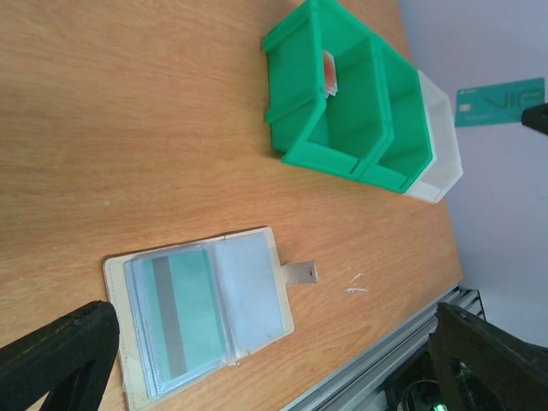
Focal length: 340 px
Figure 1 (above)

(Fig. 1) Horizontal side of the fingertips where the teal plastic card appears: right
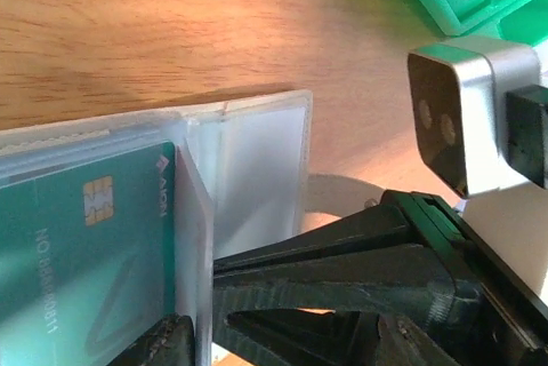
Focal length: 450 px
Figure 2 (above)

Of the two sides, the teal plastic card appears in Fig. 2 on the left.
